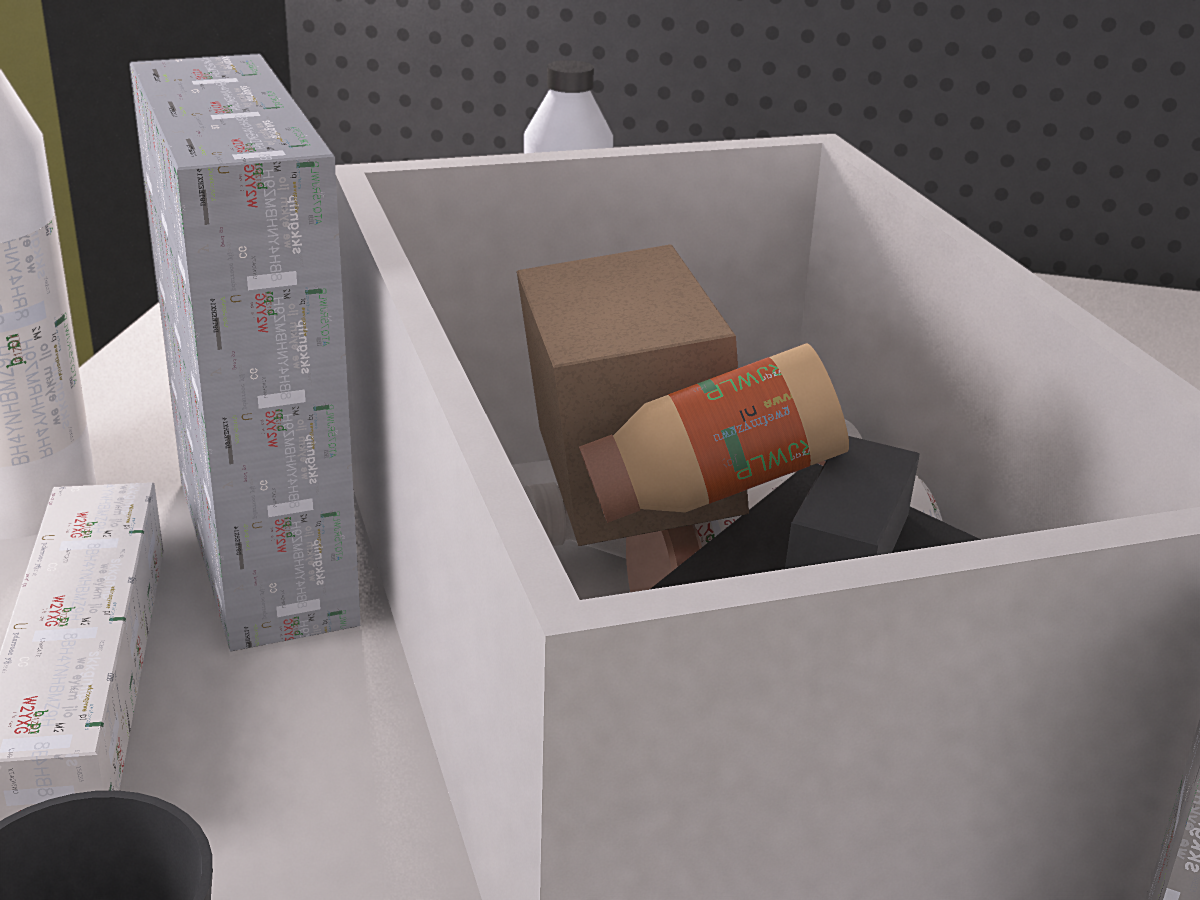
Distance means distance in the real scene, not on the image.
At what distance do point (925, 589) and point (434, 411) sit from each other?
17.9 centimetres

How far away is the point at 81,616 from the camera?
595 millimetres

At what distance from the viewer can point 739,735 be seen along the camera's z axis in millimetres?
417

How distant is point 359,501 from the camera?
0.745 meters

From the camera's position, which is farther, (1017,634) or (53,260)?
(53,260)

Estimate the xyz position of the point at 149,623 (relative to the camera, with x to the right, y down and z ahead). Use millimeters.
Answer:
(-201, 77, 656)

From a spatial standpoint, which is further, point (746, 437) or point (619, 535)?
point (619, 535)

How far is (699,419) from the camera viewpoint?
524 millimetres

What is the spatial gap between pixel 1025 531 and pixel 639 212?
0.831 ft

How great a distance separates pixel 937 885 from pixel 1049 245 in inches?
27.69

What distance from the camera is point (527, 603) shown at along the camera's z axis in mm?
395

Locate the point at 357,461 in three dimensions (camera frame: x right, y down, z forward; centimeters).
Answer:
(-12.1, 0.6, 73.3)

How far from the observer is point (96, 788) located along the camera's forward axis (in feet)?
1.749

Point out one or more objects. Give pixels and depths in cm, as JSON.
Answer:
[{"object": "box", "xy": [616, 366], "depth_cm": 55.4}]

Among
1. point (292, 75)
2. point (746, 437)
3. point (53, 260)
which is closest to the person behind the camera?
point (746, 437)

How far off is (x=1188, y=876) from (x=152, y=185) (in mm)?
489

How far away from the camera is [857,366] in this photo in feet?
2.431

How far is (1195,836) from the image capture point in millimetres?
412
